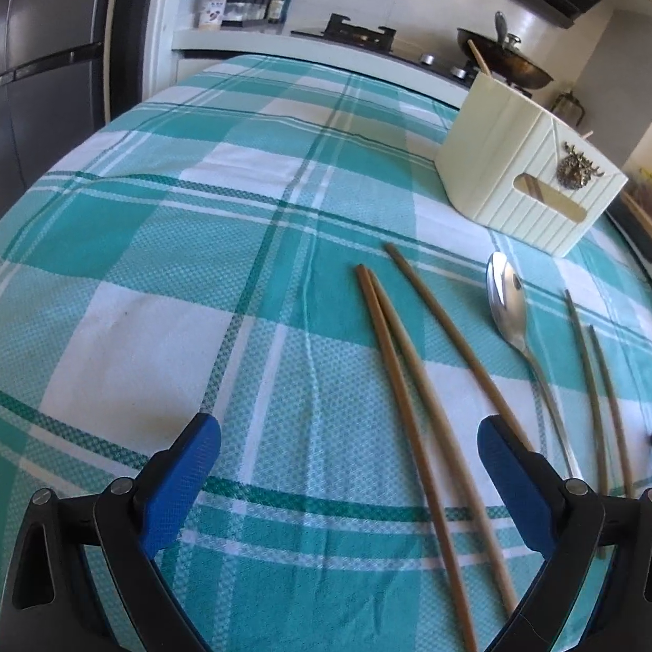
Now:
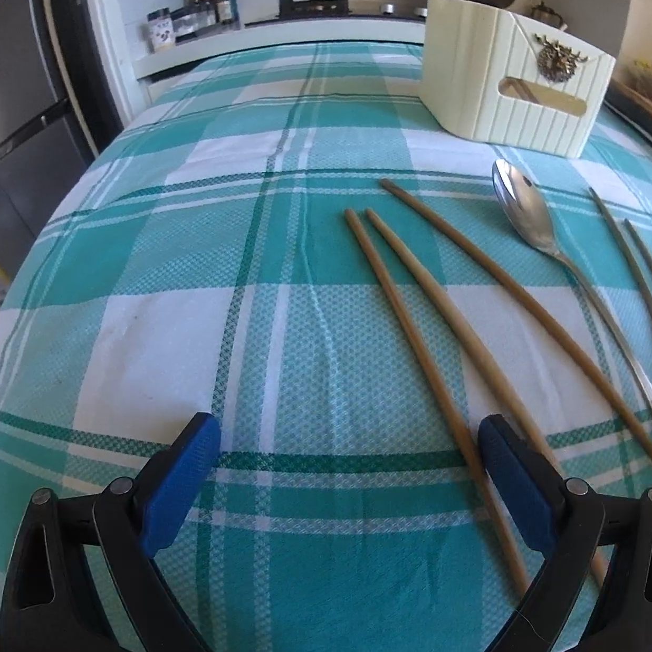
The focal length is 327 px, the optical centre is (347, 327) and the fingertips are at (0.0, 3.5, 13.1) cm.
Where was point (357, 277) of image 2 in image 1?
[350, 335]
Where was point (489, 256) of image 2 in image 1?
[467, 341]
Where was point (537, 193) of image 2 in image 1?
[520, 292]
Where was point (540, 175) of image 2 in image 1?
[525, 270]
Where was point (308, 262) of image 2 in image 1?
[307, 308]
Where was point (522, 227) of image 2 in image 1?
[502, 323]
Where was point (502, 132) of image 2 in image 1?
[503, 220]
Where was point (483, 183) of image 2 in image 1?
[475, 268]
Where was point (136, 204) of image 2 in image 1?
[146, 189]
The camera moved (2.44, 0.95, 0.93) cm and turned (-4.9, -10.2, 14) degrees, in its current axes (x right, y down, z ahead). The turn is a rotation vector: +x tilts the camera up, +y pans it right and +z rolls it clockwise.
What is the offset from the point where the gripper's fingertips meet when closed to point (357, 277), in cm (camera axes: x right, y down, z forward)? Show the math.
In image 1: (350, 335)
Lens distortion: small
Without the rotation = (350, 335) rotated by (4.9, 10.2, -14) degrees = (407, 299)
Parallax in x = 407 - 357 = 50 px
Pixels from centre = 407 - 347 = 60 px
Depth = (focal length * move right - pixels from centre * move ahead) / parallax = (327 * 2.44 - 60 * 0.93) / 50 = (797.88 - 55.8) / 50 = 742.08 / 50 = 14.8 cm
Right of the camera = (x - centre x) * depth / focal length = (357 - 347) * 14.8 / 327 = 0.5 cm
Down from the camera = (y - centre y) * depth / focal length = (277 - 327) * 14.8 / 327 = -2.3 cm
Offset = (right, down, depth) - fingertips = (0.5, -2.3, 14.8) - (0.0, 3.5, 13.1) = (0.5, -5.8, 1.7) cm
Would the fingertips close on that exact spot? no
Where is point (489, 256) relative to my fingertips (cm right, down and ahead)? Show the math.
In image 1: (467, 341)
Lens distortion: too large to triangulate
Estimated depth ≈ 15.8 cm
Right of the camera ≈ 7.5 cm
Down from the camera ≈ -3.7 cm
Offset = (right, down, depth) - fingertips = (7.5, -3.7, 15.8) - (0.0, 3.5, 13.1) = (7.5, -7.2, 2.7) cm
Would the fingertips close on that exact spot? no
